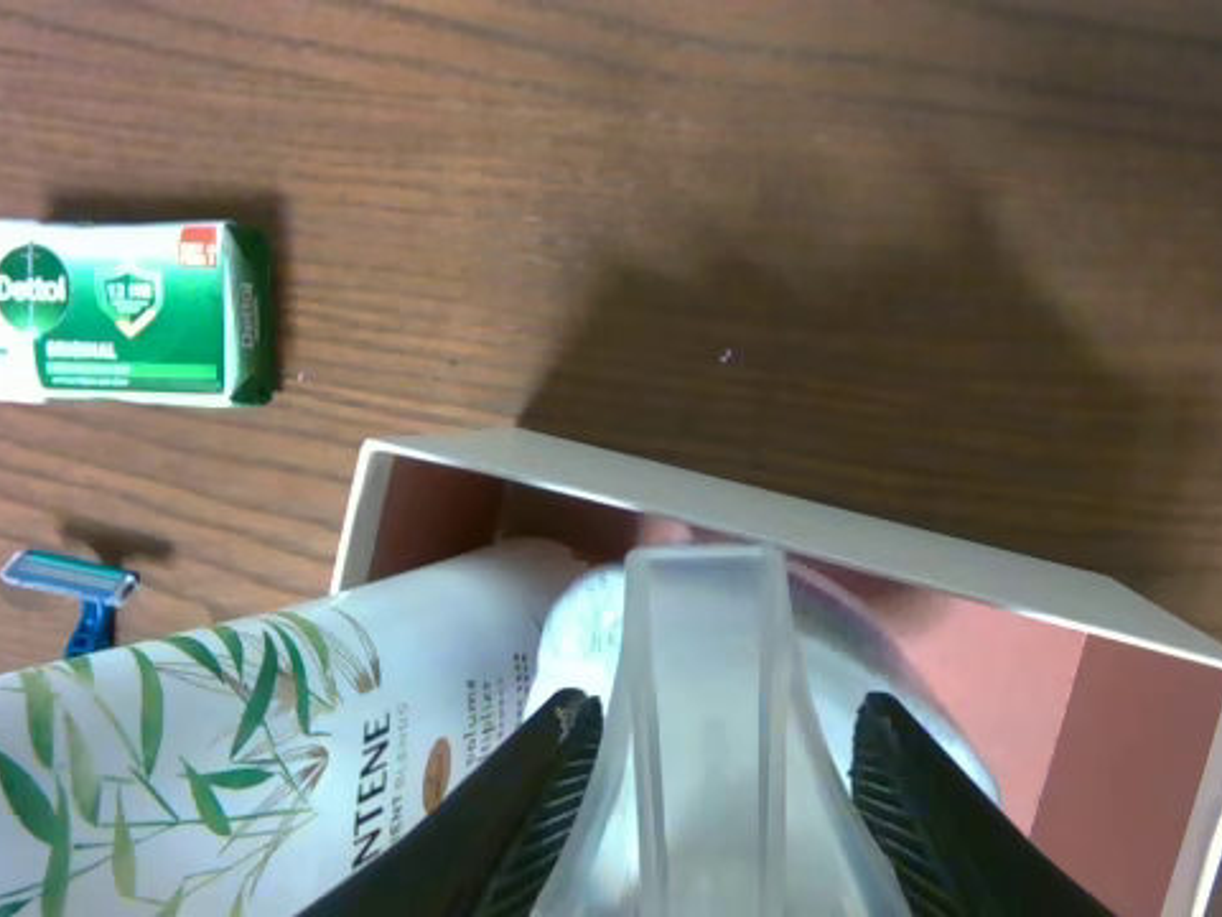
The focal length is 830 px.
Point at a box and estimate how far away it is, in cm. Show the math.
Pixel: (118, 304)
Endpoints: (119, 397), (121, 224)
Span in the image = sqrt((121 - 119)^2 + (397 - 224)^2) = 173 px
True span: about 5.3 cm
Distance = focal length * true span / span in the image = 830 * 5.3 / 173 = 25.4 cm
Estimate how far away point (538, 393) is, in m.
0.265
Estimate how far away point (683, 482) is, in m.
0.228
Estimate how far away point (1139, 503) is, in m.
0.247
